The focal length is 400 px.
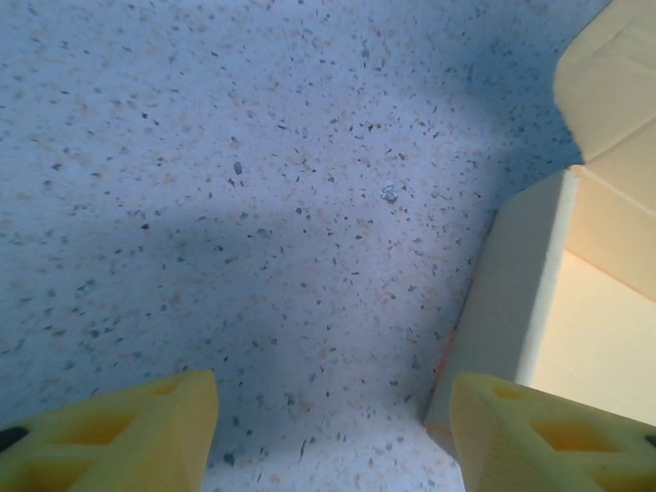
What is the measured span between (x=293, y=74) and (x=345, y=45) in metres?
0.031

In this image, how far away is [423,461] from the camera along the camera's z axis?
5.73 inches

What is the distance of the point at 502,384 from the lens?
0.081 m

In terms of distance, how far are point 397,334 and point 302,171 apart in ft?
0.248

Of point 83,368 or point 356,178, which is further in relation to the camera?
point 356,178

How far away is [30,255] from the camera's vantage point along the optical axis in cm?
13.4

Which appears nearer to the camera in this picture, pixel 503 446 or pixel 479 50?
pixel 503 446

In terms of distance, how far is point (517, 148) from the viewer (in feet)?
0.634

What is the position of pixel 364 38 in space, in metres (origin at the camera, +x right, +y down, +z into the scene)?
(0.017, -0.099, 0.190)

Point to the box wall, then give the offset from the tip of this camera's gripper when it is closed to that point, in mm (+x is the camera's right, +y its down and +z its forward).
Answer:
[518, 308], offset (62, -13, 39)

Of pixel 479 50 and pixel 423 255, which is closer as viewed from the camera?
pixel 423 255

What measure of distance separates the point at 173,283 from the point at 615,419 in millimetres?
129

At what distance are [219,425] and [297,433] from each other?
0.088ft

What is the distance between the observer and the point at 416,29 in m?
0.199

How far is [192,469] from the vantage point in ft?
0.265

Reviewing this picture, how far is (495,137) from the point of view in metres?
0.192

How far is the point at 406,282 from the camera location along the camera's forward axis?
16.2 cm

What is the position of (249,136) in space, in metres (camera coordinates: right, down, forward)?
(-0.032, -0.044, 0.163)
